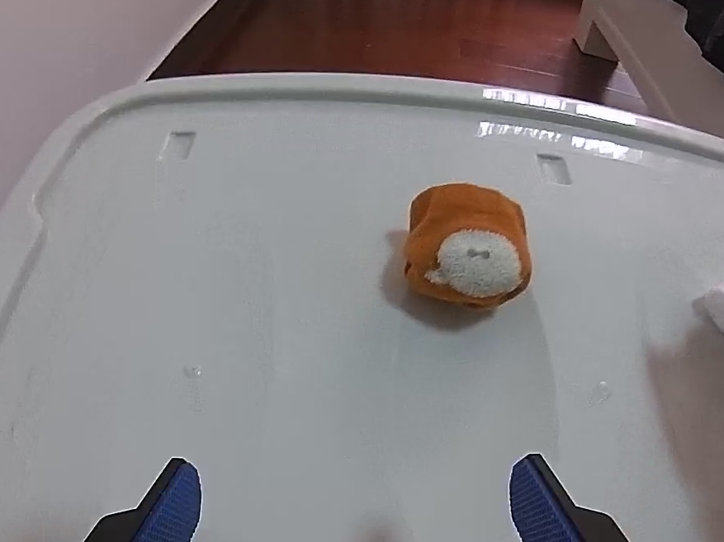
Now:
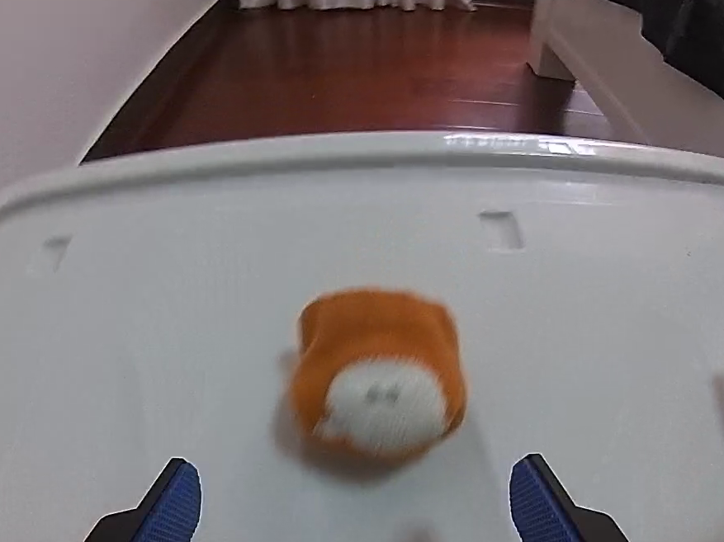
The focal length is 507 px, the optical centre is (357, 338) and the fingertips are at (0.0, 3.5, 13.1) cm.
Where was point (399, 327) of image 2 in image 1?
[491, 212]
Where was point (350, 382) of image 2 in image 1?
[456, 242]
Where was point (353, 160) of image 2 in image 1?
[438, 101]
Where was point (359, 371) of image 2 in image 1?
[463, 236]
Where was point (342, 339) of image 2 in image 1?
[450, 214]
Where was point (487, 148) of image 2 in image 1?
[544, 107]
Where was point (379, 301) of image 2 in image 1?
[477, 193]
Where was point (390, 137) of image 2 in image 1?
[457, 86]
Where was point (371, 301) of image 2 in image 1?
[471, 192]
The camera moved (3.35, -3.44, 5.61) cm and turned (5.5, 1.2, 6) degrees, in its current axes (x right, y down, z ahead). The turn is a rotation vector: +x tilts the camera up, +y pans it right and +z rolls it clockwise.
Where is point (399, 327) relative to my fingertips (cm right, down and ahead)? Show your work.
Match in image 1: (491, 212)
Lens distortion: too large to triangulate
Depth ≈ 14.4 cm
Right of the camera = (x − centre x) × depth / focal length = (399 − 357) × 14.4 / 507 = 1.2 cm
Down from the camera = (y − centre y) × depth / focal length = (327 − 338) × 14.4 / 507 = -0.3 cm
Offset = (right, down, depth) − fingertips = (1.2, -0.3, 14.4) − (0.0, 3.5, 13.1) = (1.2, -3.8, 1.3) cm
Between the fingers? no
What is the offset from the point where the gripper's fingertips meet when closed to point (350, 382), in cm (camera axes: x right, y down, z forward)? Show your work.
Match in image 1: (456, 242)
Lens distortion: small
With the camera's turn undone = (456, 242) rotated by (-5.5, -1.2, -6) degrees = (436, 283)
Parallax in y = 283 − 382 = -99 px
Pixels from centre = 283 − 338 = -55 px
Depth = (focal length × move down − pixels from centre × move ahead) / parallax = (507 × (-3.44) − (-55) × 5.61) / (-99) = (-1744.08 − (-308.55)) / (-99) = -1435.53 / (-99) = 14.5 cm
Right of the camera = (x − centre x) × depth / focal length = (350 − 357) × 14.5 / 507 = -0.2 cm
Down from the camera = (y − centre y) × depth / focal length = (382 − 338) × 14.5 / 507 = 1.3 cm
Offset = (right, down, depth) − fingertips = (-0.2, 1.3, 14.5) − (0.0, 3.5, 13.1) = (-0.2, -2.2, 1.4) cm
Between the fingers? no
